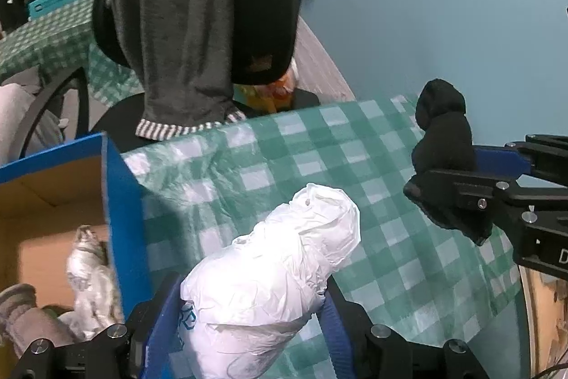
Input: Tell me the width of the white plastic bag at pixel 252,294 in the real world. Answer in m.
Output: 0.039 m.
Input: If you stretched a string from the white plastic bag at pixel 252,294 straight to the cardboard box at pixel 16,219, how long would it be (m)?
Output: 0.367 m.
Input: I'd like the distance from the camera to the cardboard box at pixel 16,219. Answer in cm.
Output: 27.7 cm.
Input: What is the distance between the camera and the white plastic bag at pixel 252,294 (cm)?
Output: 8.4 cm.
